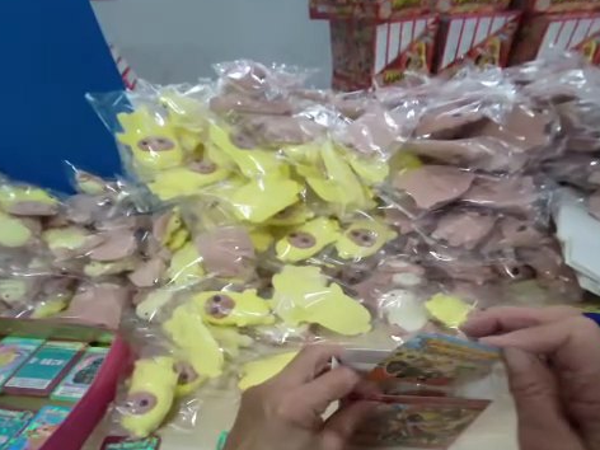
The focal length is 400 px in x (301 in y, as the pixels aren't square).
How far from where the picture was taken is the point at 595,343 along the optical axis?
0.155 metres

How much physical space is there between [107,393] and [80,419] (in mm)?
38

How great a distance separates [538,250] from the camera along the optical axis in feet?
1.726

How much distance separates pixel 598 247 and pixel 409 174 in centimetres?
25.6

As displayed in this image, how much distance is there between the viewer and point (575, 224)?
0.501m

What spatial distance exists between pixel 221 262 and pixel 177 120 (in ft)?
0.742

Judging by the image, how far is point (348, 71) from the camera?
1098mm

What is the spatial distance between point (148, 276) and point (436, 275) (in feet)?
1.294

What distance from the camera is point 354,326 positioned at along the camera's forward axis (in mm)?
468

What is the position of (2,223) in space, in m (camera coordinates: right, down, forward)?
(-0.376, 0.001, 0.534)

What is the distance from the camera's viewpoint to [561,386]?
167mm

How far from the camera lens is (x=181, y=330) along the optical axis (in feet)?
1.342

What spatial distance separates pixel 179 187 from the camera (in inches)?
19.77

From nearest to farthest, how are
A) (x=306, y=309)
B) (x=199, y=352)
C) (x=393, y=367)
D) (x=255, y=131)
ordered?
1. (x=393, y=367)
2. (x=199, y=352)
3. (x=306, y=309)
4. (x=255, y=131)

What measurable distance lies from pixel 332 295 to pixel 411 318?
107 millimetres

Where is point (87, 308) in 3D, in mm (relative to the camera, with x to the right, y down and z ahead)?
(-277, 144, 511)

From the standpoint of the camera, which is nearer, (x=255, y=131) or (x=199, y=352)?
(x=199, y=352)

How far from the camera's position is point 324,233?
0.530 metres

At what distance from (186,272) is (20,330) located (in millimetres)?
252

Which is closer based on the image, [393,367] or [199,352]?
[393,367]

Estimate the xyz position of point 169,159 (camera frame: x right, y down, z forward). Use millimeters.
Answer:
(-151, -94, 507)

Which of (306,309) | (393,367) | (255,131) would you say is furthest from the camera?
(255,131)
